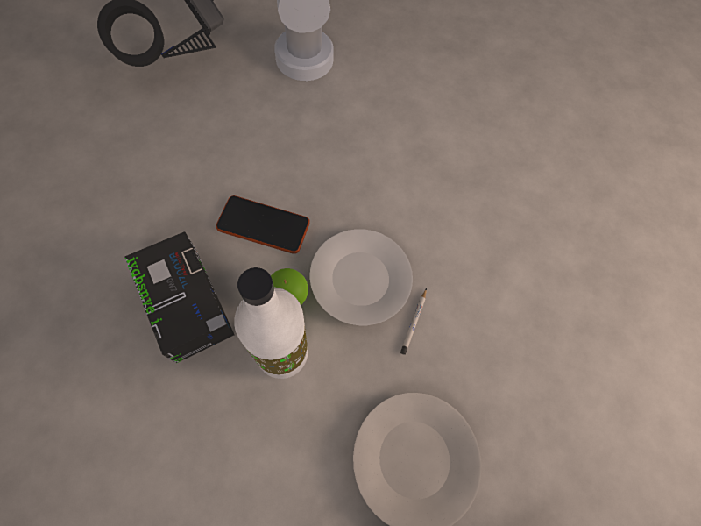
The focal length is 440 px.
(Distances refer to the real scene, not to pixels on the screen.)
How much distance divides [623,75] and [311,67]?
657mm

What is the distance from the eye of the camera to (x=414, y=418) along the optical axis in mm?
628

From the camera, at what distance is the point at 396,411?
624 millimetres

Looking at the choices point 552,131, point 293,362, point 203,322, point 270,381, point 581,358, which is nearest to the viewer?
point 293,362

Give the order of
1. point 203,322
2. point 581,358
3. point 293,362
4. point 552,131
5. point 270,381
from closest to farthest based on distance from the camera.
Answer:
1. point 293,362
2. point 203,322
3. point 270,381
4. point 581,358
5. point 552,131

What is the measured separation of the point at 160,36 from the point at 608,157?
0.850m

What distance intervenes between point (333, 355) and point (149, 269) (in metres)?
0.293

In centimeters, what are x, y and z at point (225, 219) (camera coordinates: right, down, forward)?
(-20.7, -7.2, 72.9)

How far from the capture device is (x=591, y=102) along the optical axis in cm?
89.3

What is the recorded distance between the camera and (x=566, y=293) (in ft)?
2.380

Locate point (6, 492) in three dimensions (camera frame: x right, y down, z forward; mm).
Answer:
(-443, 295, 567)

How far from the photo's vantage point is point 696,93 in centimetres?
92.2

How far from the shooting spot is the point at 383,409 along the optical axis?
0.618 metres

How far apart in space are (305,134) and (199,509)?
0.621m

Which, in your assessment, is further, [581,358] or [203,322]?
[581,358]

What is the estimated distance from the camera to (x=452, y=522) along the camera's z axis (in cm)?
56.6

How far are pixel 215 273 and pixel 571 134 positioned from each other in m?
0.717

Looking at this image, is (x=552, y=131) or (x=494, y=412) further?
(x=552, y=131)

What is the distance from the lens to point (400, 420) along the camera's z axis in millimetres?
626

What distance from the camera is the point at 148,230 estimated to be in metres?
0.722

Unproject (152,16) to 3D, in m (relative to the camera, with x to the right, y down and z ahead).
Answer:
(-0.340, -0.424, 0.757)

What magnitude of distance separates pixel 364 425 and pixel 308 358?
0.125 m

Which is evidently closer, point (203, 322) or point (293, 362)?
point (293, 362)
